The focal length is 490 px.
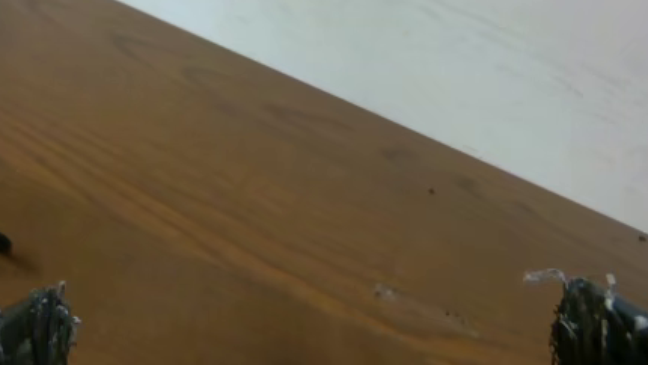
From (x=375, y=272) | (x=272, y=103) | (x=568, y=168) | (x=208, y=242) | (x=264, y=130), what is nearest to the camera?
(x=208, y=242)

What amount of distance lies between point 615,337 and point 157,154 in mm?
360

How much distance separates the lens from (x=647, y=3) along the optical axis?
0.480 metres

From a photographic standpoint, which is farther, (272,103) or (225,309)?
(272,103)

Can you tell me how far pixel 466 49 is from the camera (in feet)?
1.755

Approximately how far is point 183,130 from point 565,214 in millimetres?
444

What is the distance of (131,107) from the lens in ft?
1.399

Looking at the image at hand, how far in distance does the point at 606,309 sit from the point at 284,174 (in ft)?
1.189

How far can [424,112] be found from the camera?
1.897 feet

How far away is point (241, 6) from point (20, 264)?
1.319 ft

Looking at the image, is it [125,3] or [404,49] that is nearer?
[404,49]

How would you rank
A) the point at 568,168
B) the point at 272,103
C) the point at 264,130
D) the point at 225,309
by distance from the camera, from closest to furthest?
1. the point at 225,309
2. the point at 264,130
3. the point at 272,103
4. the point at 568,168

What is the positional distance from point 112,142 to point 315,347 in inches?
8.76

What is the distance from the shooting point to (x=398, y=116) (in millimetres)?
588

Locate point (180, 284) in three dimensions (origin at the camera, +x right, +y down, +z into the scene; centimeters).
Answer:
(-8.8, 6.2, 29.9)

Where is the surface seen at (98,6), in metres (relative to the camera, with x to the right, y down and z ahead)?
(-0.274, -0.213, 0.568)

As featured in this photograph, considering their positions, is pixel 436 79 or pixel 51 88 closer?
pixel 51 88

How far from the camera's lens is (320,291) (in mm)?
339

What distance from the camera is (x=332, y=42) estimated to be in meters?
0.564

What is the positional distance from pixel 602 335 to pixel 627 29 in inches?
20.34

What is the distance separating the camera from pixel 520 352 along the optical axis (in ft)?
1.209

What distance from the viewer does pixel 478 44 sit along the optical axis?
1.738ft

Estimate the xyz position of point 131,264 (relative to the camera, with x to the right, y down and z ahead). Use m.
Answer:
(-0.117, 0.050, 0.296)
